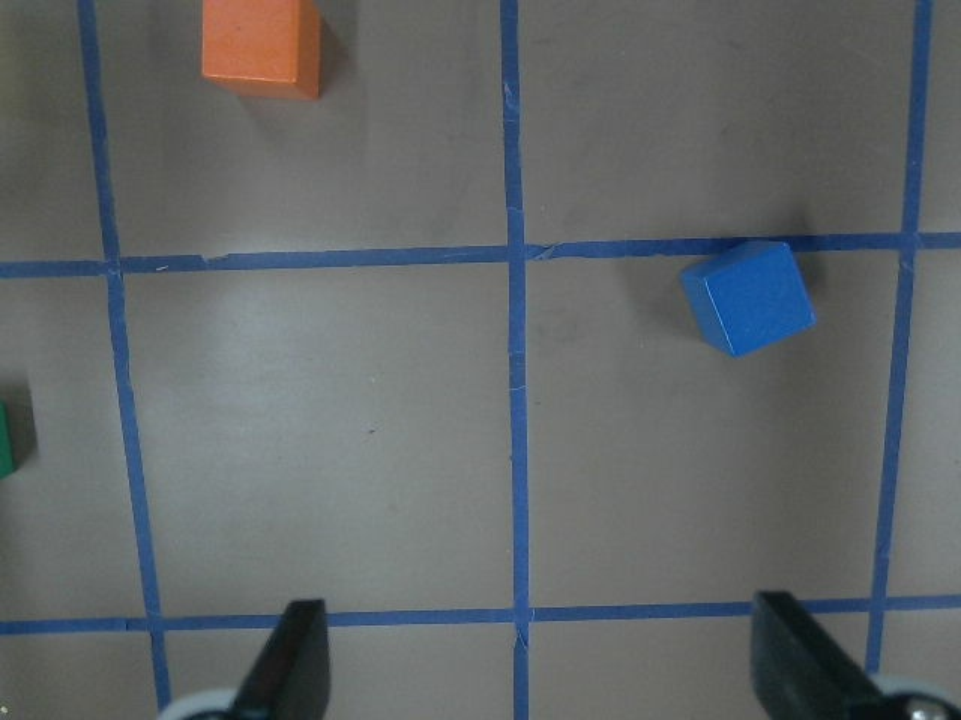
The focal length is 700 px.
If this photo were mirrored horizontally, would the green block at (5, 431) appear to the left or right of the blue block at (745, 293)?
right
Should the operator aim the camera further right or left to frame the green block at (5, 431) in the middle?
left
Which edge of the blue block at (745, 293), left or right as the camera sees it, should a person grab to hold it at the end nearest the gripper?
left
